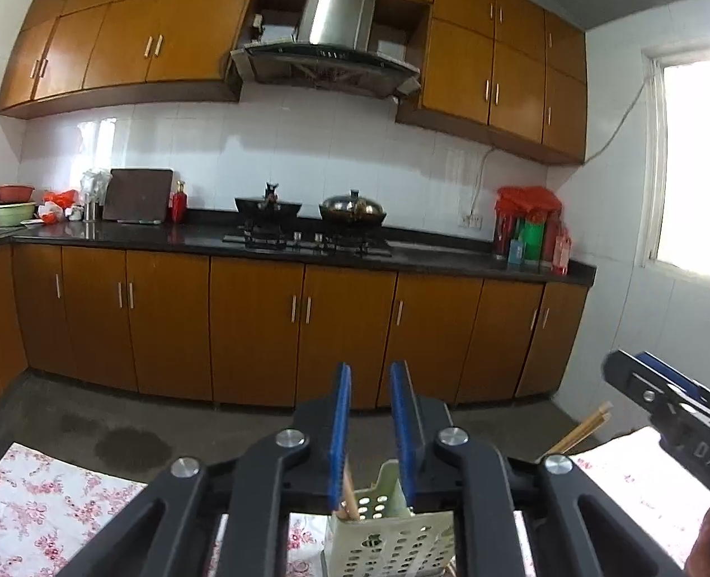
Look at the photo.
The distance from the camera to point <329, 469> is 7 cm.
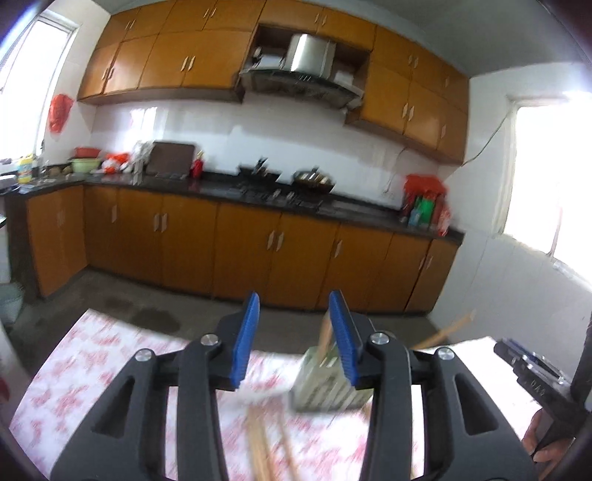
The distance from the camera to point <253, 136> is 173 cm.
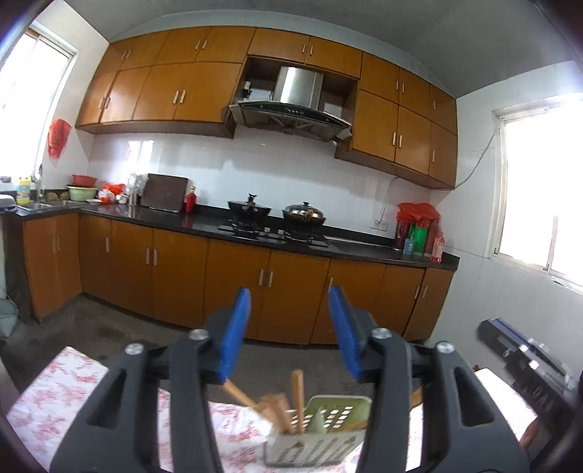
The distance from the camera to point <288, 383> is 114 cm.
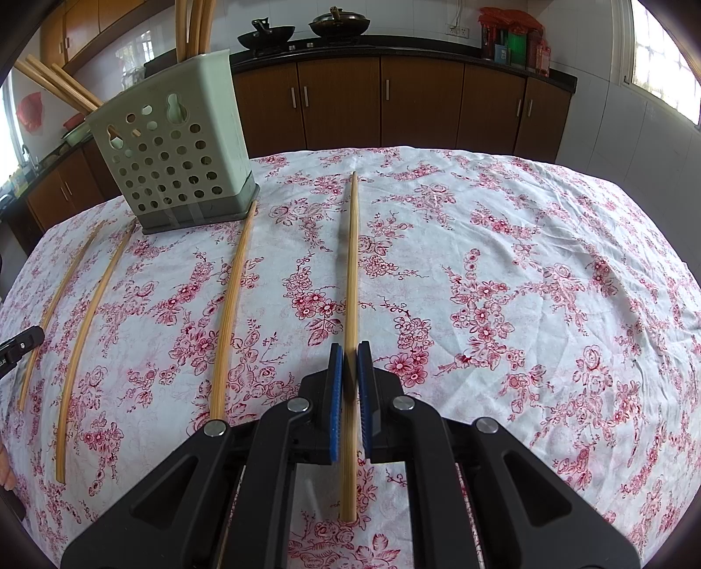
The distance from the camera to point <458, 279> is 17 cm.
